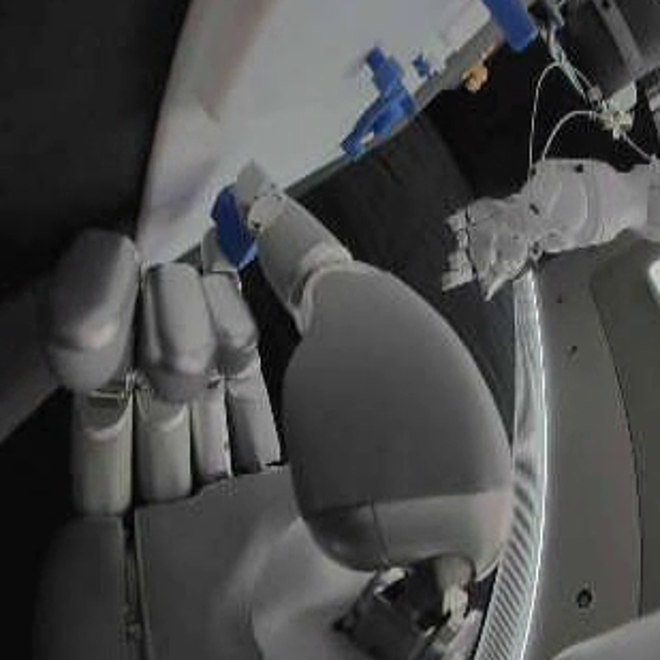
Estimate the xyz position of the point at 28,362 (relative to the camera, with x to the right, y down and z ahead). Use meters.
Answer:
(-0.145, 0.017, 0.090)

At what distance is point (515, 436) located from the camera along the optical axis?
152.1cm

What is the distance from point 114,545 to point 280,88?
11.8 centimetres

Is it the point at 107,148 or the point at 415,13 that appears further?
the point at 415,13

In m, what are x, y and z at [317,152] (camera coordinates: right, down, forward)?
(-0.008, -0.121, 0.226)

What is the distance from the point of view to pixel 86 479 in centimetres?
6.2

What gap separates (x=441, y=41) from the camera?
7.73 inches

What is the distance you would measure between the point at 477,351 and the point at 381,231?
2.520ft

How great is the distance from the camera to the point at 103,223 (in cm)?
7.5

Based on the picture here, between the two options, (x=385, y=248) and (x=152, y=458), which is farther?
(x=385, y=248)

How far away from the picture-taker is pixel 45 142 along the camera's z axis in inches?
1.46

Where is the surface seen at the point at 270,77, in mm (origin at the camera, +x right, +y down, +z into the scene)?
(-14, -53, 62)

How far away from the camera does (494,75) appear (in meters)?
1.91

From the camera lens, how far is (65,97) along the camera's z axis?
0.03 meters

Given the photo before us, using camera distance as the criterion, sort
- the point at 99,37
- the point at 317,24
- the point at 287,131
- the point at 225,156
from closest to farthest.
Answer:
the point at 99,37 → the point at 317,24 → the point at 225,156 → the point at 287,131

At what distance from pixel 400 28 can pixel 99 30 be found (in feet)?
0.40

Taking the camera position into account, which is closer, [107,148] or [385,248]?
[107,148]

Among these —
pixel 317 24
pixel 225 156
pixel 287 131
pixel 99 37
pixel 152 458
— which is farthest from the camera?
pixel 287 131

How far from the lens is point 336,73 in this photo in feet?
0.30

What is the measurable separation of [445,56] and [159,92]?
1.208 feet

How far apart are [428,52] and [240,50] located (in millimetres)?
237

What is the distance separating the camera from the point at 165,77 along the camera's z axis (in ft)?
0.18

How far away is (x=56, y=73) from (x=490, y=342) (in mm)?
1874
